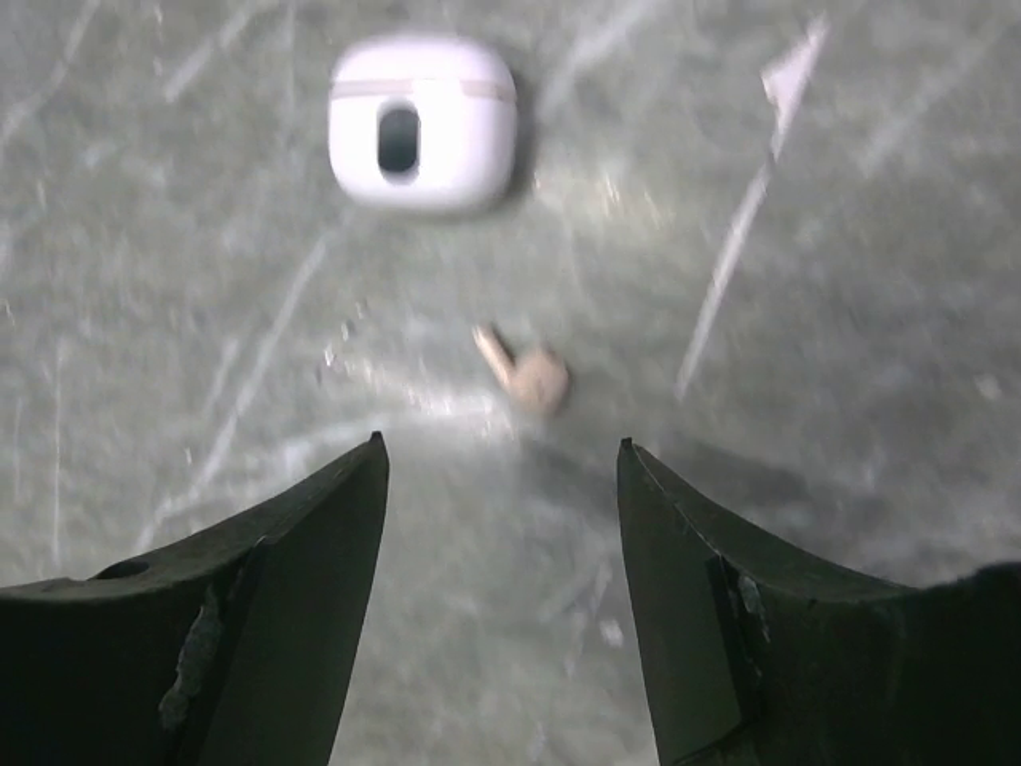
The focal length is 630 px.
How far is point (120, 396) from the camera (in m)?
0.238
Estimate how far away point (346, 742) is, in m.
0.229
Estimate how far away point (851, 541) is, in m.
0.167
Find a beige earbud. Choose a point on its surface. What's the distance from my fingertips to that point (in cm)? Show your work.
Where the fingertips would meet: pixel (499, 457), depth ≈ 14.9 cm
Beige earbud: pixel (536, 379), depth ≈ 18.6 cm
Ahead = object depth - fingertip depth = 18.6 - 14.9 = 3.7 cm
Right of the fingertips ≈ 1.0 cm
Down from the fingertips ≈ -1.9 cm
Total distance = sqrt(ahead^2 + right^2 + down^2) = sqrt(3.7^2 + 1.0^2 + (-1.9)^2) = 4.3 cm
